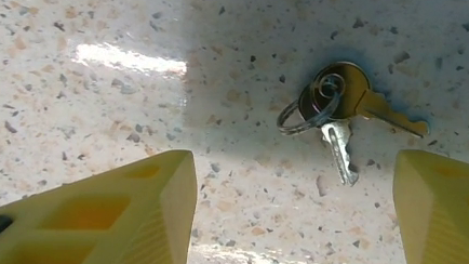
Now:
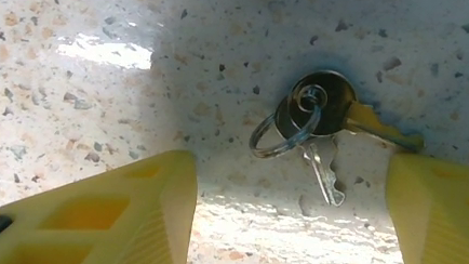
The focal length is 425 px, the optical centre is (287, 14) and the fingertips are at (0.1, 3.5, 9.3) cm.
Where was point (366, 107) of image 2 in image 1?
[379, 95]
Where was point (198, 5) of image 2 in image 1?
[234, 3]
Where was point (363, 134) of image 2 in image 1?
[375, 120]
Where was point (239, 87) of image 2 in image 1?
[267, 75]
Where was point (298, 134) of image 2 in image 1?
[318, 116]
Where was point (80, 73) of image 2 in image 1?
[128, 61]
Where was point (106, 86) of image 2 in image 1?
[150, 73]
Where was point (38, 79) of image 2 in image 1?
[90, 66]
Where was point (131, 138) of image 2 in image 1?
[169, 121]
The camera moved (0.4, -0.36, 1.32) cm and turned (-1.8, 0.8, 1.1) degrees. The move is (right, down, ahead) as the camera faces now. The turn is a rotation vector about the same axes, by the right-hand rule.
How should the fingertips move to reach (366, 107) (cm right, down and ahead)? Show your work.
Same point in image 1: (379, 95)
Lens distortion: small
Corrected for the turn = (379, 95) rotated by (1.8, -0.8, -1.1) degrees = (374, 79)
Disparity in y = 79 − 107 = -28 px
Pixels from centre = 79 − 14 = 65 px
Depth = (focal length × move down − pixels from centre × move ahead) ÷ disparity = (425 × (-0.36) − 65 × 1.32) ÷ (-28) = (-153 − 85.8) ÷ (-28) = -238.8 ÷ (-28) = 8.5 cm
Right of the camera = (x − centre x) × depth ÷ focal length = (366 − 287) × 8.5 ÷ 425 = 1.6 cm
Down from the camera = (y − centre y) × depth ÷ focal length = (107 − 14) × 8.5 ÷ 425 = 1.9 cm
Offset = (right, down, depth) − fingertips = (1.6, 1.9, 8.5) − (0.1, 3.5, 9.3) = (1.5, -1.6, -0.8) cm
Between the fingers? maybe
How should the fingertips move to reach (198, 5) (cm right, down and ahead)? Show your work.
Same point in image 1: (234, 3)
Lens distortion: small
Corrected for the turn = (234, 3) rotated by (1.8, -0.8, -1.1) degrees = (228, -9)
Disparity in x = 228 − 198 = 30 px
Pixels from centre = 228 − 287 = -59 px
Depth = (focal length × move right − pixels from centre × move ahead) ÷ disparity = (425 × 0.4 − (-59) × 1.32) ÷ 30 = (170 − (-77.88)) ÷ 30 = 247.88 ÷ 30 = 8.3 cm
Right of the camera = (x − centre x) × depth ÷ focal length = (198 − 287) × 8.3 ÷ 425 = -1.7 cm
Down from the camera = (y − centre y) × depth ÷ focal length = (5 − 14) × 8.3 ÷ 425 = -0.2 cm
Offset = (right, down, depth) − fingertips = (-1.7, -0.2, 8.3) − (0.1, 3.5, 9.3) = (-1.8, -3.7, -1.0) cm
Between the fingers? no
